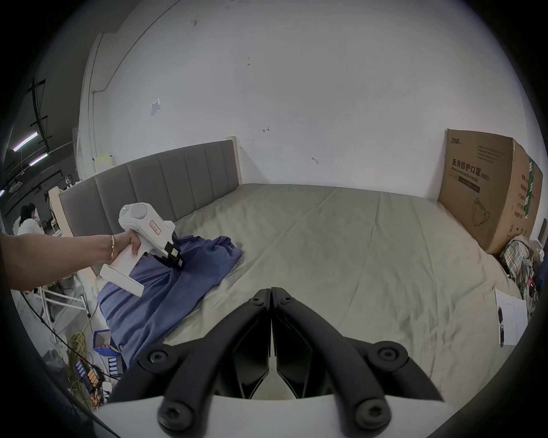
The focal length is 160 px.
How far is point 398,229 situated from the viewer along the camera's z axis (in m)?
0.51

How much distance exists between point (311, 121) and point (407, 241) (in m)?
0.87

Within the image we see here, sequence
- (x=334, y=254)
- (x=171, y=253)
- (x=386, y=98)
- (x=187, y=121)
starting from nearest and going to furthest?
(x=171, y=253), (x=334, y=254), (x=386, y=98), (x=187, y=121)

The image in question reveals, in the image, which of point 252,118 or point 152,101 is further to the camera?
point 152,101

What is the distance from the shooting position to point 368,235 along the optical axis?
1.641 ft

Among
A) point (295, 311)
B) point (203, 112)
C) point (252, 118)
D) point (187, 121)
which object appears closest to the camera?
point (295, 311)

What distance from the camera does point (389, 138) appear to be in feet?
2.45

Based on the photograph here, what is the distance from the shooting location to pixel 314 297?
32.1 centimetres

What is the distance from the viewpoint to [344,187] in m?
1.01

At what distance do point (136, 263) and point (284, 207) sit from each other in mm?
631

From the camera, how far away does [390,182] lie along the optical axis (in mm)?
862

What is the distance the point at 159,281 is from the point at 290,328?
18.30 inches

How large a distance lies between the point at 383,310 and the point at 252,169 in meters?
1.19

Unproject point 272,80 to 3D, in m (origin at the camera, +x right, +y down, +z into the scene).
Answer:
(-0.013, -0.944, 0.841)

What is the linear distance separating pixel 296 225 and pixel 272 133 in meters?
0.76

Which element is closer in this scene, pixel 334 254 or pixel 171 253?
pixel 171 253

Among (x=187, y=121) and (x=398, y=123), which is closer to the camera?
(x=398, y=123)

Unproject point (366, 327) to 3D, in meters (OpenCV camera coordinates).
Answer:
(0.177, 0.208, 0.233)

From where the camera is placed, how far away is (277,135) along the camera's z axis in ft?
3.36

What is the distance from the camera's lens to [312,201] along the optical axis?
31.58 inches

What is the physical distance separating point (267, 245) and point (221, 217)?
0.32 meters

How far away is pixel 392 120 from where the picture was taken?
68.4 cm

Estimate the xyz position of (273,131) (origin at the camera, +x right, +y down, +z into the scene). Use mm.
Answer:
(-1, -610, 1022)
